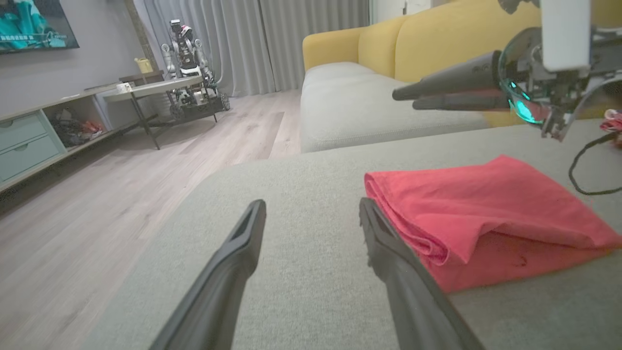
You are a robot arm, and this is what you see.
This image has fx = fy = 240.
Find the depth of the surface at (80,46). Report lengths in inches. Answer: 80.4 inches
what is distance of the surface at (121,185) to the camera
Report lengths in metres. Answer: 1.392 metres
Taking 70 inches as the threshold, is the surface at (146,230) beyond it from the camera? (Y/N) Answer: N
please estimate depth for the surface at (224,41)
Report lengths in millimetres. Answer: 3363 millimetres
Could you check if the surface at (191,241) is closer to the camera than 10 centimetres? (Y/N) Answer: N
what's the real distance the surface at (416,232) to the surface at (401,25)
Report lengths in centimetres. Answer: 155.5 centimetres
